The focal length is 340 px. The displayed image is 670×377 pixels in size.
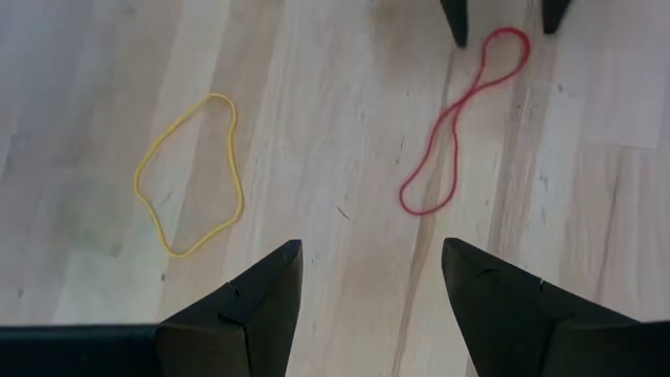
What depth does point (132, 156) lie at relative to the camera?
0.297 m

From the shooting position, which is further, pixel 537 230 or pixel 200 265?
pixel 200 265

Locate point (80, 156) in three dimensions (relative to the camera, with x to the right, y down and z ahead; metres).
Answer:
(-0.236, -0.032, 0.307)

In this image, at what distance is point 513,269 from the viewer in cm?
8.0

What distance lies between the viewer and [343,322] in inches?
9.88

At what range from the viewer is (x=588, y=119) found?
23.4cm

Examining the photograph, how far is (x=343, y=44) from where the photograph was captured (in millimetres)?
271

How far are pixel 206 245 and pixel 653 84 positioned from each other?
34.7 centimetres

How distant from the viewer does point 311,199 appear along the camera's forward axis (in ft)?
0.865

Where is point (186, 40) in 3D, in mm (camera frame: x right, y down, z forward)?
(-134, -134, 298)

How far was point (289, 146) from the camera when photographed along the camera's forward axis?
27.1cm

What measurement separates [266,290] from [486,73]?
0.243m

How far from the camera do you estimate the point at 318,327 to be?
25.4 centimetres

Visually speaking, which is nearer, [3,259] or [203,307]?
[203,307]

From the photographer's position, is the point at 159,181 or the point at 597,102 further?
the point at 159,181

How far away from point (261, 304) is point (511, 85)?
249 millimetres

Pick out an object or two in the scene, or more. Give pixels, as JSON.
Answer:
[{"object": "yellow band", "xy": [192, 173]}, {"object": "red rubber band", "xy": [455, 109]}]
